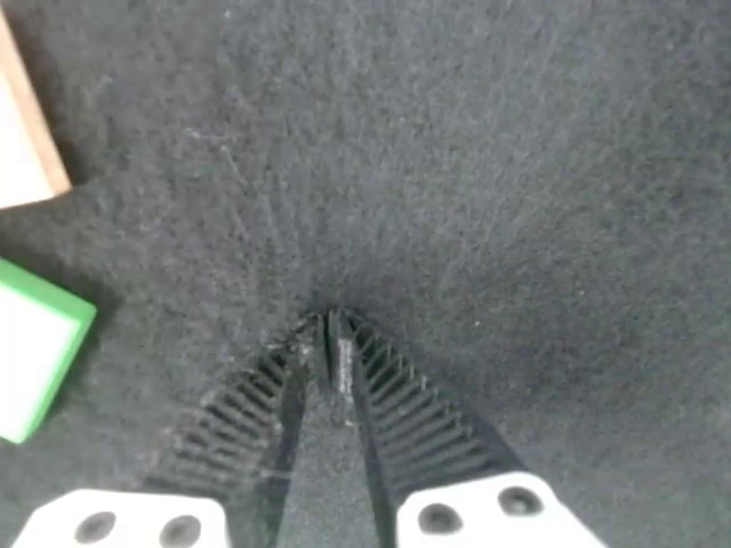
From this vantage point, how far off is pixel (300, 353)?
=> 11.0 cm
please estimate depth for pixel (169, 300)
=> 12.2 cm
Pixel (169, 300) from pixel (300, 353), distance?
=> 3.6 cm
For this image, determine the depth of pixel (141, 194).
=> 11.3 cm
What's the depth to pixel (267, 276)?
=> 12.0 cm
Is pixel (725, 75) in excess of 21 cm from the lens?
=> No
Please report the distance between the lens and pixel (532, 295).
=> 12.2 cm
